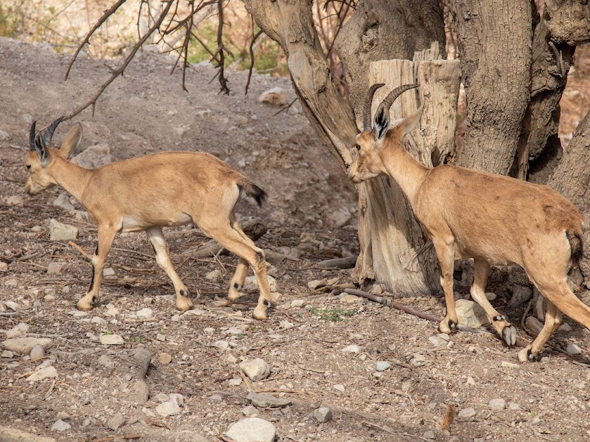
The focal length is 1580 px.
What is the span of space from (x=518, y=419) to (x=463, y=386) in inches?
33.2

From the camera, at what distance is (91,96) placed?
21948mm

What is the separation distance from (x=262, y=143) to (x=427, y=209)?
916cm

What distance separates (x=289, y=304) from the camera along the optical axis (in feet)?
46.4

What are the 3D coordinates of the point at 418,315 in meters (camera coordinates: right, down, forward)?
(1.06, 0.81, 13.52)

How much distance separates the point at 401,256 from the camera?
14.3 m

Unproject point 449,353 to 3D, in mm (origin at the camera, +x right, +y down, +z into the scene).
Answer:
(1192, 1029, 12177)

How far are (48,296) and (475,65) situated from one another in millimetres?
4317

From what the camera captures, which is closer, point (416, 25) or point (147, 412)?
point (147, 412)

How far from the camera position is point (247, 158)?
2108cm

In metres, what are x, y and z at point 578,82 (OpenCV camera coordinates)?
(5.85, -2.86, 32.44)

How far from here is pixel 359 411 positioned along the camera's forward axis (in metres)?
10.6

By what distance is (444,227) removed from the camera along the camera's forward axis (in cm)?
1276

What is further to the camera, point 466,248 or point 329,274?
point 329,274

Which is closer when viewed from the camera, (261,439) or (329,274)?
(261,439)

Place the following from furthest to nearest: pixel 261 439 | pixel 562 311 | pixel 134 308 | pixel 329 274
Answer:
pixel 329 274 → pixel 134 308 → pixel 562 311 → pixel 261 439

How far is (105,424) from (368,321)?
419 cm

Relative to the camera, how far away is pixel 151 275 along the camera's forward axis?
1572 centimetres

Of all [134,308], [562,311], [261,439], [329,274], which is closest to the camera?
[261,439]

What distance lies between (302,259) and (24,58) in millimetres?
7848

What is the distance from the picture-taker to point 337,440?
9.63 metres

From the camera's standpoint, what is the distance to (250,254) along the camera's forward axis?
13.5m

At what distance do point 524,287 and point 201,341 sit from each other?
10.7 feet
